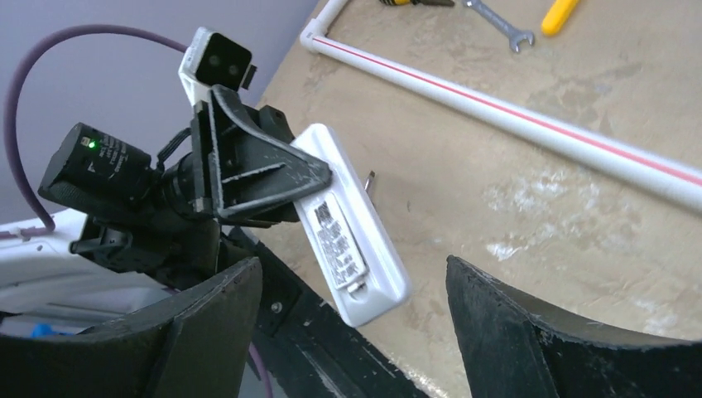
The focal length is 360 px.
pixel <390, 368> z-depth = 33.9 cm.
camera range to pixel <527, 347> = 7.7 cm.
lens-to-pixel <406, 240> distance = 37.9 cm.
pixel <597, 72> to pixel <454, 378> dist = 30.0 cm.
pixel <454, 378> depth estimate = 30.1 cm.
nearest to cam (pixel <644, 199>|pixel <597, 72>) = Pixel <644, 199>.
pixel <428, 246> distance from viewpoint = 36.2 cm.
